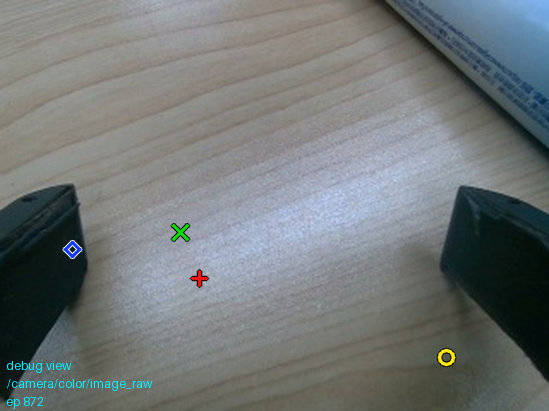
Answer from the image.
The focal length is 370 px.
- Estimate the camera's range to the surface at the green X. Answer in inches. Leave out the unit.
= 4.0
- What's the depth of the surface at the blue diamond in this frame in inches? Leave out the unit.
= 3.1
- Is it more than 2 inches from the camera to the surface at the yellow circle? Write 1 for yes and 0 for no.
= 1
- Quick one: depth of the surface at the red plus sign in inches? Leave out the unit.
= 3.8
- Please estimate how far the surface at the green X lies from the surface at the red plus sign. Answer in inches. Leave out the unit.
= 0.5
